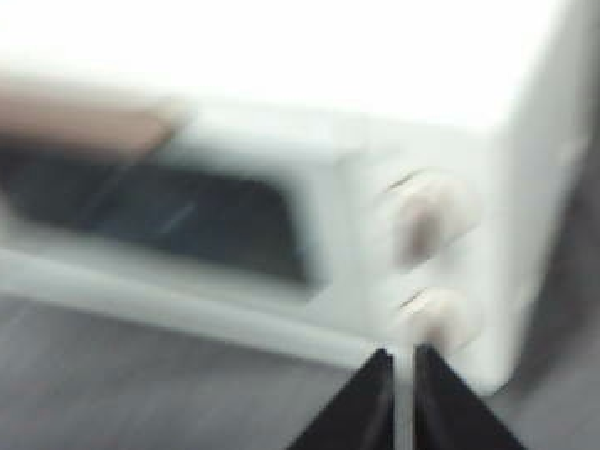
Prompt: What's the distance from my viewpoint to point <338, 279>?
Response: approx. 383 mm

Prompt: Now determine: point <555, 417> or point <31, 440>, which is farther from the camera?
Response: point <31, 440>

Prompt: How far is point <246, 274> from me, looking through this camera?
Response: approx. 441 mm

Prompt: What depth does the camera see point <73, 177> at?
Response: approx. 543 mm

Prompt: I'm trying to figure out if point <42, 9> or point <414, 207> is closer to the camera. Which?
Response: point <414, 207>

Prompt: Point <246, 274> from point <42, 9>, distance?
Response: approx. 176 mm

